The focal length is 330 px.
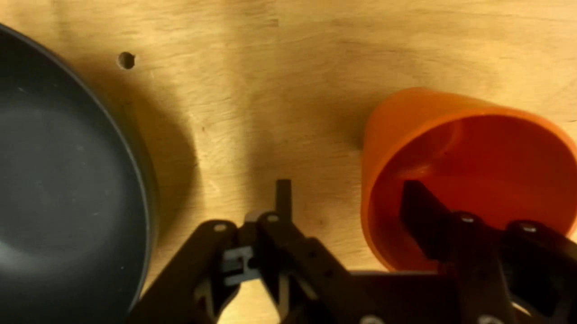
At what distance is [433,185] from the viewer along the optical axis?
0.191 metres

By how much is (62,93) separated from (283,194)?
13.6 centimetres

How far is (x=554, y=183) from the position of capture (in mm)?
133

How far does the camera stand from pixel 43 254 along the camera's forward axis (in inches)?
8.06

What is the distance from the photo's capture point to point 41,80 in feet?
0.567

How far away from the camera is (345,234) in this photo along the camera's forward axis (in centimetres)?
21.2

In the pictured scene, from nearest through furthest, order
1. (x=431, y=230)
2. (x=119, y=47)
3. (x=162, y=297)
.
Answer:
(x=162, y=297), (x=431, y=230), (x=119, y=47)

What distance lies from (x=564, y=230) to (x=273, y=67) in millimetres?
156

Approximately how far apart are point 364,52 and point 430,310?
0.493ft

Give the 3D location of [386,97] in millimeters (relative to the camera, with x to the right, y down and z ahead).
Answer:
(58, -39, 197)

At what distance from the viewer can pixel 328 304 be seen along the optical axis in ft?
0.241

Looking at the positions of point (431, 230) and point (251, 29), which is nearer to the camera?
point (431, 230)

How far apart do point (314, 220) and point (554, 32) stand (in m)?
0.180

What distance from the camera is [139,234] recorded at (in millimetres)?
190

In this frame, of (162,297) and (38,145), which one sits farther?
(38,145)

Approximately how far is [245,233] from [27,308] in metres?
0.168

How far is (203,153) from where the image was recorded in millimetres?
200

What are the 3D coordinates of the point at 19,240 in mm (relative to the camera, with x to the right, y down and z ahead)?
(-166, 47, 203)

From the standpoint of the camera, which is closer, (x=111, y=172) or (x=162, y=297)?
(x=162, y=297)

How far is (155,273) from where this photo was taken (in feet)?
0.700

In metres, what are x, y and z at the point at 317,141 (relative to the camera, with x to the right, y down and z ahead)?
(0.017, -0.013, 0.201)

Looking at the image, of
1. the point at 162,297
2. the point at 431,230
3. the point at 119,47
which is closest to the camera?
the point at 162,297

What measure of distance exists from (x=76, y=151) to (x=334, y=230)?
0.163m
